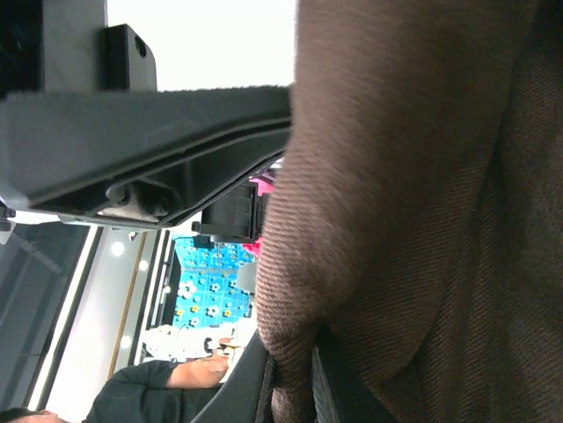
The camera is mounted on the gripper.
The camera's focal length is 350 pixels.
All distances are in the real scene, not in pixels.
Q: How far is point x=415, y=216 to point x=545, y=295?
A: Approx. 4.1 cm.
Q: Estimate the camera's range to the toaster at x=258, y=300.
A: Not in frame.
Q: From the camera, how far is the brown fabric at x=413, y=221?
A: Approx. 9.7 cm.
